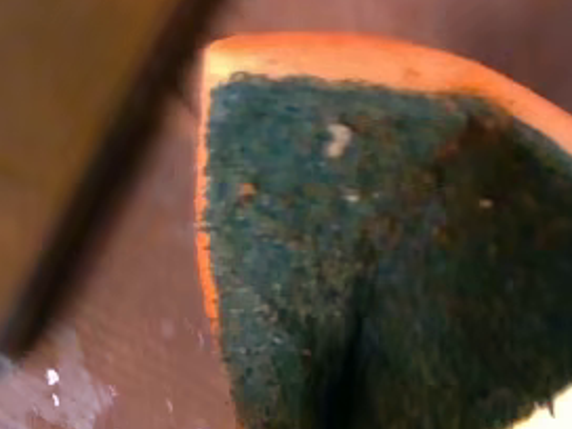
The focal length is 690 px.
In this picture, how far from the camera is pixel (32, 411) in inches? Tell me briefly. Roughly 9.4 inches.
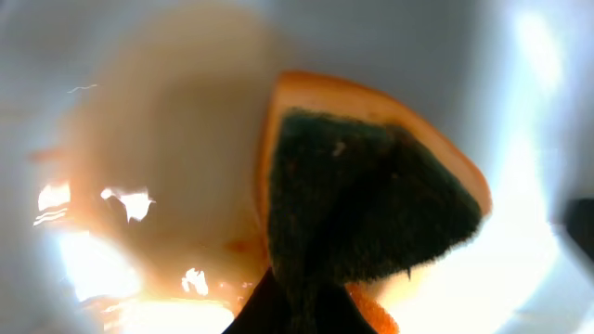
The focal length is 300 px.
In this picture, how far from the camera is pixel (498, 74) in inches? Tell me briefly. Roughly 3.7 inches.
